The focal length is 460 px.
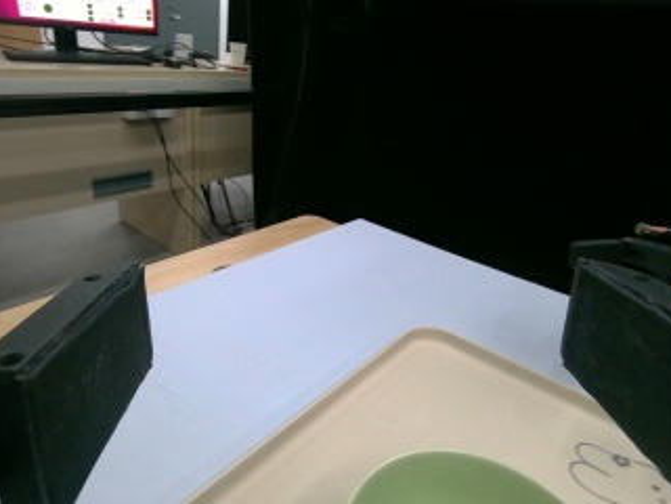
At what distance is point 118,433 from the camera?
0.298 metres

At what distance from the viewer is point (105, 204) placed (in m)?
2.076

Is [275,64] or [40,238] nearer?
[275,64]

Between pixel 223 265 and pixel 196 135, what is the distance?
43.37 inches

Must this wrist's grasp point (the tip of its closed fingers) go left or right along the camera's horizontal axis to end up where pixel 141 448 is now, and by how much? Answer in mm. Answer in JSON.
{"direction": "left", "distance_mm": 131}

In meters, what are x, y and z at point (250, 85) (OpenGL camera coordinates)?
(-0.264, 0.514, -1.388)

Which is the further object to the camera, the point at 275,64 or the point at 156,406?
the point at 275,64

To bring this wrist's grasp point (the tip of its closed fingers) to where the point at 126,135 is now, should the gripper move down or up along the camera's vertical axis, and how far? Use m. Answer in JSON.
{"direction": "up", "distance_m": 0.363}

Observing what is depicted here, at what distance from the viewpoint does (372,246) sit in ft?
2.088

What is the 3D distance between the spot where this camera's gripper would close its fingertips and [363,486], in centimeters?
14.1

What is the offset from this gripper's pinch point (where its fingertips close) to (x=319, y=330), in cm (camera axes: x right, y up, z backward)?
(-1.8, -6.8, -32.7)

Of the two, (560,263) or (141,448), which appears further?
(560,263)

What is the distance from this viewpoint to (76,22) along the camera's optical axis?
1414 mm

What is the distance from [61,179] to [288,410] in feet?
4.029

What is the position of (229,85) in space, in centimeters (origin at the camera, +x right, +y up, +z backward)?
(-31.1, 48.7, -131.1)

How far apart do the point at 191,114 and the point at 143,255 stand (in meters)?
0.567

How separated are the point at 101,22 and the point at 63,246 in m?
0.813

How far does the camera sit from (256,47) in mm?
1338

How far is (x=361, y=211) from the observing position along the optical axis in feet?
4.424

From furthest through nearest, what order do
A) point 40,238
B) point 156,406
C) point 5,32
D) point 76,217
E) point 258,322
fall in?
point 76,217
point 40,238
point 5,32
point 258,322
point 156,406

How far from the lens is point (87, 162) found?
4.233ft

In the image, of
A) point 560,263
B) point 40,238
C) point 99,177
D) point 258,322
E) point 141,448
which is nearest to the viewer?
point 141,448

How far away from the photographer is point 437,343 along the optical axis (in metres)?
0.443

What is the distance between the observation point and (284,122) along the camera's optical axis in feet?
4.646

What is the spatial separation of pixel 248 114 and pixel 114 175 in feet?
1.762

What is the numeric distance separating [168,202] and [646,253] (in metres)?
1.542

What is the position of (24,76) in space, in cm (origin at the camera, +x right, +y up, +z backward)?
(-74.7, 42.0, -103.8)
